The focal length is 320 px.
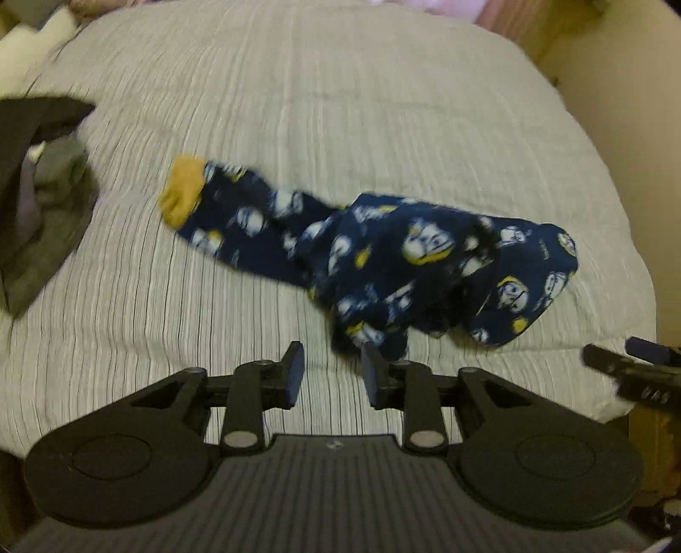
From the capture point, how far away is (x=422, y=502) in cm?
4.4

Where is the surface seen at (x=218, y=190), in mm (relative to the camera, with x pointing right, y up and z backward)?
(-165, 126, -414)

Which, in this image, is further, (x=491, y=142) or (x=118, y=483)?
(x=491, y=142)

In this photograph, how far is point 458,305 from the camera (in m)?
0.372

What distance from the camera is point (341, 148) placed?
0.493 m

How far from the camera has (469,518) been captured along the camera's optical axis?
0.126ft

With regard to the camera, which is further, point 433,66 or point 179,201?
point 433,66

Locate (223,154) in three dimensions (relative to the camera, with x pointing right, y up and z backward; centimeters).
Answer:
(-18.1, 20.2, -45.7)

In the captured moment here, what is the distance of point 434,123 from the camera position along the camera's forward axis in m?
0.560

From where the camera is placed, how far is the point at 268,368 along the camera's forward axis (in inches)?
3.93

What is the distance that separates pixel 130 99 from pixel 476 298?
73.8 cm

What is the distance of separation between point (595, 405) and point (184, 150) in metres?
0.814

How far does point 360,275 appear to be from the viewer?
0.335 m

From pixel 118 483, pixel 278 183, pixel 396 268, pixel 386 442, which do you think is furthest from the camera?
pixel 278 183

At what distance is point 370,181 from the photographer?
0.475 m

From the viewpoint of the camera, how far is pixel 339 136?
1.653ft

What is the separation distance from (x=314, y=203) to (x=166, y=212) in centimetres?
21.4

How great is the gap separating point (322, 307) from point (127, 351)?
0.859ft

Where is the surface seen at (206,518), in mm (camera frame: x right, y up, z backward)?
(-22, -40, -38)

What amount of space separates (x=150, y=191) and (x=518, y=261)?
51.7 centimetres

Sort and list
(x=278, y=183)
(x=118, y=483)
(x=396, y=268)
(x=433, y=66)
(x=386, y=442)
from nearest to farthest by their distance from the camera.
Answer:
(x=118, y=483) < (x=386, y=442) < (x=396, y=268) < (x=278, y=183) < (x=433, y=66)

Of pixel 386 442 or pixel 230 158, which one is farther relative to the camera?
pixel 230 158

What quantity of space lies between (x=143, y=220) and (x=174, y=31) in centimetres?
70.6
